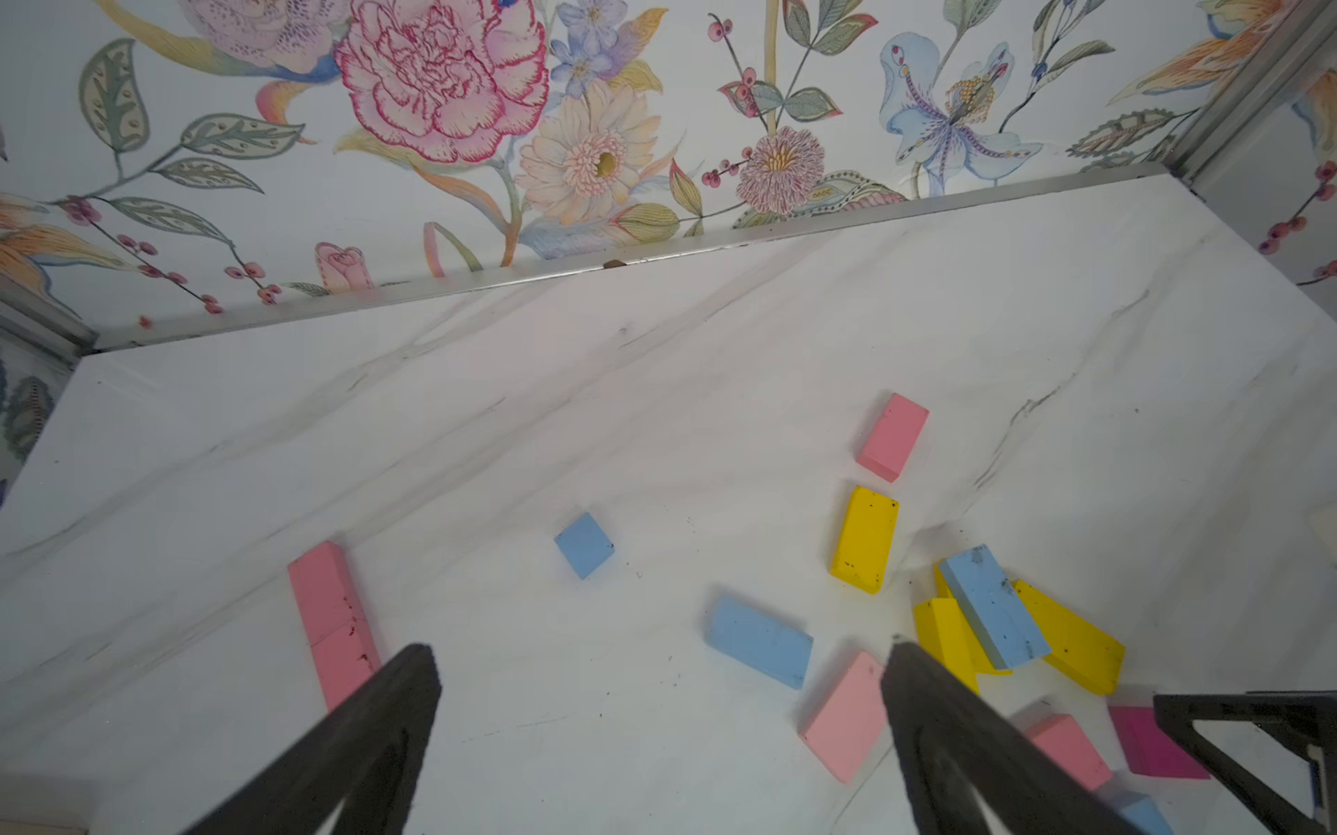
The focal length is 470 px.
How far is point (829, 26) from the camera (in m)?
0.388
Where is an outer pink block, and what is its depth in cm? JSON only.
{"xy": [842, 732], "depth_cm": 26.1}
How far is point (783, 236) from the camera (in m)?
0.489
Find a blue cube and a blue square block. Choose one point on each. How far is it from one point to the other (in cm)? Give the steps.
Blue cube: pixel (1005, 627), depth ≈ 26.8 cm
Blue square block: pixel (749, 636), depth ≈ 28.6 cm
Difference in the image plane ≈ 14.4 cm
Depth difference = 28.6 - 26.8 = 1.8 cm
Distance = sqrt(difference in the image plane^2 + depth difference^2) = sqrt(14.4^2 + 1.8^2) = 14.5 cm
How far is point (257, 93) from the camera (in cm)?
34.8
